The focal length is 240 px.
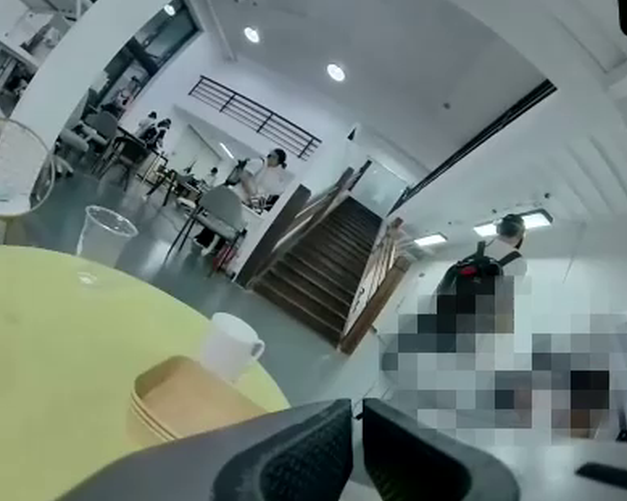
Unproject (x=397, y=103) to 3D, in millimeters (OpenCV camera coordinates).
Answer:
(1991, -3797, 5591)

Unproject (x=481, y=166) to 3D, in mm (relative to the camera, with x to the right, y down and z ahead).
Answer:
(1716, -941, 2168)

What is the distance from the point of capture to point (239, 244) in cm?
273.6

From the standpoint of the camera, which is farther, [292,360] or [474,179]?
[474,179]

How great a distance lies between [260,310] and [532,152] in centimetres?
288.1

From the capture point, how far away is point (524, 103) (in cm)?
206.1

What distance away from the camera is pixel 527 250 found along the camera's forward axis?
2.32 meters

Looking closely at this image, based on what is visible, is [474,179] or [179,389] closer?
[179,389]

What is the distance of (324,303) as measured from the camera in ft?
9.95

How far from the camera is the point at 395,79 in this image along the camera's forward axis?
16.304 feet

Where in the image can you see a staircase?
[324, 266]

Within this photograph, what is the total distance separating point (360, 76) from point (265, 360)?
21.651ft

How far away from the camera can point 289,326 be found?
2336mm

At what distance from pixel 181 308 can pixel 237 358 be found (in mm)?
240

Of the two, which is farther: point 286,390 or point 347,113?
point 347,113

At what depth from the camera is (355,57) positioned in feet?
16.39

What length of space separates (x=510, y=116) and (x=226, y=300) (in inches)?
152.22

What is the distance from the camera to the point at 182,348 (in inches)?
15.03
